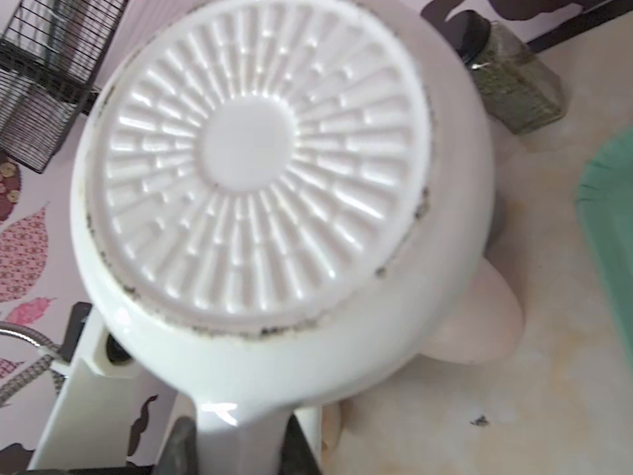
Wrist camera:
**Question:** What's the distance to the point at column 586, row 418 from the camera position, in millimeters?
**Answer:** Approximately 296 millimeters

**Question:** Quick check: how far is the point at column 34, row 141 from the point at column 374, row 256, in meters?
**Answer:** Approximately 0.766 meters

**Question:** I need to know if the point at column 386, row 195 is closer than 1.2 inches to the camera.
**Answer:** No

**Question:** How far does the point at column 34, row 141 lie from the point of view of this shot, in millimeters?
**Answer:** Approximately 649 millimeters

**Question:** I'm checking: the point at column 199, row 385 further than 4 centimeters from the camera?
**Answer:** Yes

